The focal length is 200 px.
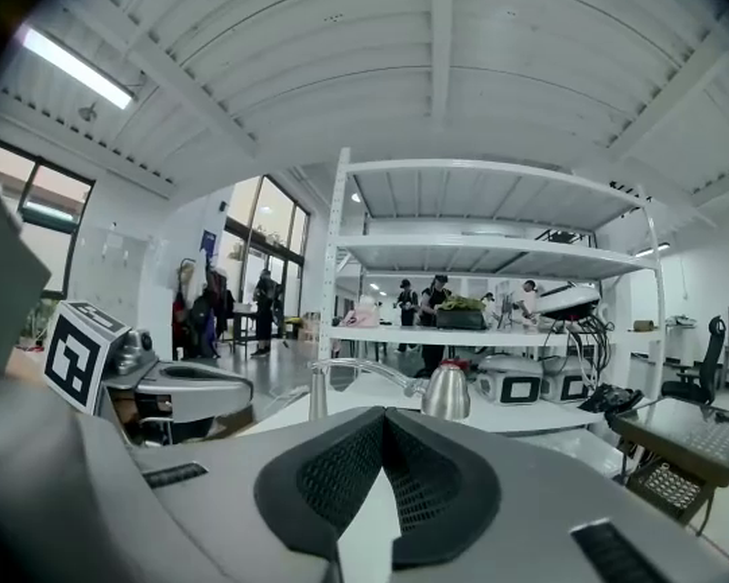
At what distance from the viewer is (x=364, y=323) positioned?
0.994m

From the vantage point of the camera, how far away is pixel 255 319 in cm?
359.9

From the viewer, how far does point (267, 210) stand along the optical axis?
492.9 cm

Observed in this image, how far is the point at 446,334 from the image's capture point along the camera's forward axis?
758 mm

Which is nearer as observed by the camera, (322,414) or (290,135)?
(322,414)

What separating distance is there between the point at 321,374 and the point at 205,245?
408.9 cm

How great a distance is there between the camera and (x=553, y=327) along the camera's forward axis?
2.092 feet

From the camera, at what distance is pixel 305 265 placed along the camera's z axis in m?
6.060

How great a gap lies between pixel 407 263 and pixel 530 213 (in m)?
0.950

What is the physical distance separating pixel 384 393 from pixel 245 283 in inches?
177.88

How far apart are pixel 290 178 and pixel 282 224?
1.252 meters

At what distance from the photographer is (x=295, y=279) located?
6.037 metres

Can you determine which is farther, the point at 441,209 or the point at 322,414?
the point at 441,209

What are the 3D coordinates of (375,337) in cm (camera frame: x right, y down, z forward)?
(4.3, 19.0, 82.9)

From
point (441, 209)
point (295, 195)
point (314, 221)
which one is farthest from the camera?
point (314, 221)

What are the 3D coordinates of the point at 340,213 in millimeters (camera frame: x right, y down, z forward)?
(-119, -372, 947)

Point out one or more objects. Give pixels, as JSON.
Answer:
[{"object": "people", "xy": [422, 304]}]

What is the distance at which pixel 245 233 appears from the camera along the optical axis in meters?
4.337
